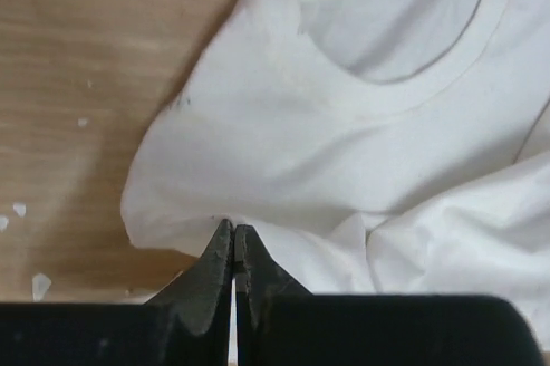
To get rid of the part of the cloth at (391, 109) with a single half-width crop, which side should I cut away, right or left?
Right.

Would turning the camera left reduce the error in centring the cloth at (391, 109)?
No.

